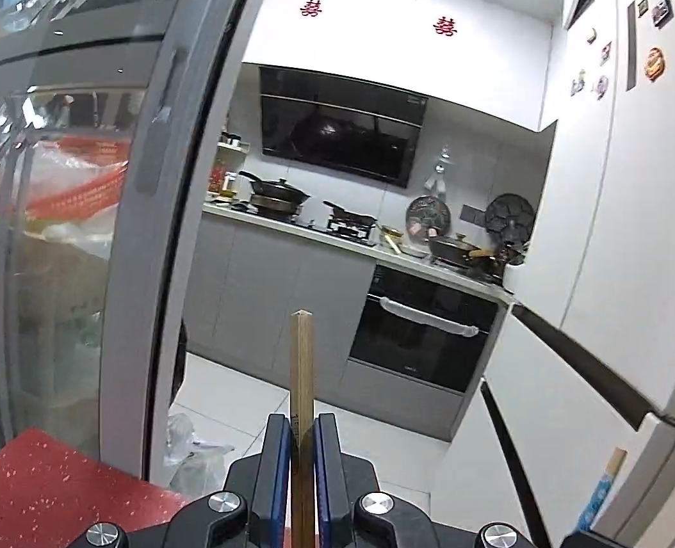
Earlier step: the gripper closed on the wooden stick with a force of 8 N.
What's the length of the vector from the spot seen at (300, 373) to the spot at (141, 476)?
about 415 millimeters

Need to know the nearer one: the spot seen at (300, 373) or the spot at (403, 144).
the spot seen at (300, 373)

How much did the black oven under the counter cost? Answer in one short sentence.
I can't tell the oven's price from the photo.

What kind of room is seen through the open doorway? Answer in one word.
Kitchen

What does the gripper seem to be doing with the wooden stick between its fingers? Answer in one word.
Holding

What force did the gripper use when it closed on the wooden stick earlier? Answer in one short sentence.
The gripper closed on the stick with a force of 8 N.

